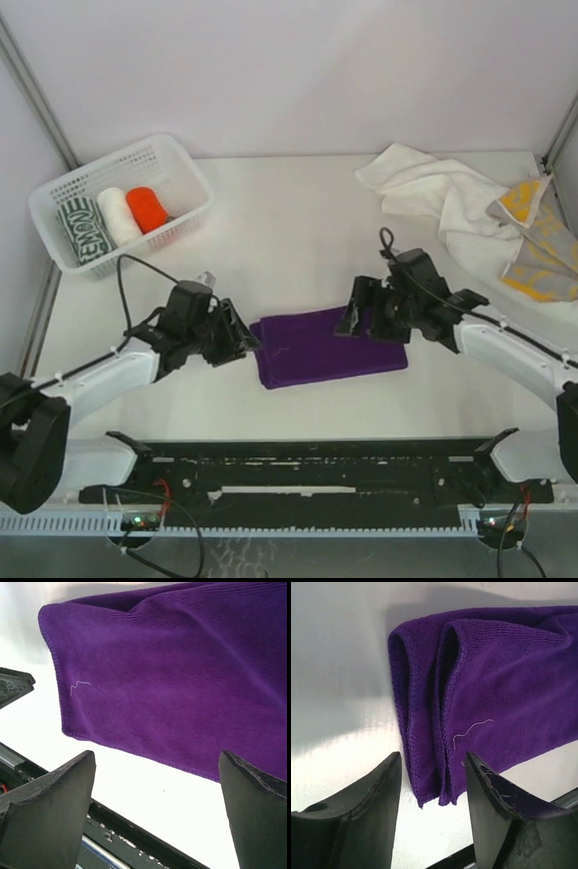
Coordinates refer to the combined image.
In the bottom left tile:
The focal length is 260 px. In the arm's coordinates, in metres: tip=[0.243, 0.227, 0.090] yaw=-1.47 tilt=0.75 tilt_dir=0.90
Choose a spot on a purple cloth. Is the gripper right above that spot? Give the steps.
Purple cloth: pixel (227, 671)
Where the gripper would land: (210, 716)
Gap right in the picture: about 0.010 m
Gap up in the picture: about 0.036 m
Picture right, in the arm's axes = (cos(yaw), sin(yaw)) = (cos(-1.47), sin(-1.47)) = (0.101, -0.995)
Picture up, in the arm's axes = (-sin(yaw), cos(yaw)) = (0.995, 0.101)
Move = gap right * picture right + gap up * picture up = 0.010 * (0.101, -0.995) + 0.036 * (0.995, 0.101) = (0.037, -0.006) m
New position = tip + move = (0.243, 0.227) + (0.037, -0.006) = (0.280, 0.221) m
Distance to move = sqrt(0.037^2 + (-0.006)^2) = 0.037 m
Lined up (within 0.02 m)? 0.037 >= 0.02, so no
